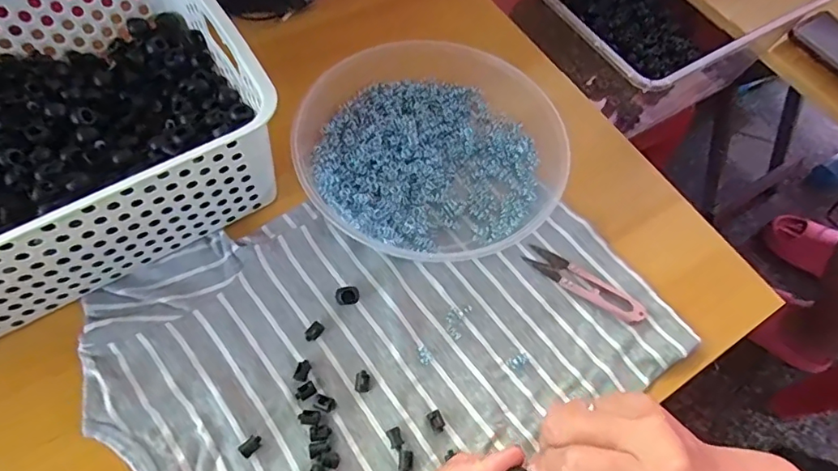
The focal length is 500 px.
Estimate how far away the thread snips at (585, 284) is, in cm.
40.5
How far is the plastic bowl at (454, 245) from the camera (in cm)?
43.1
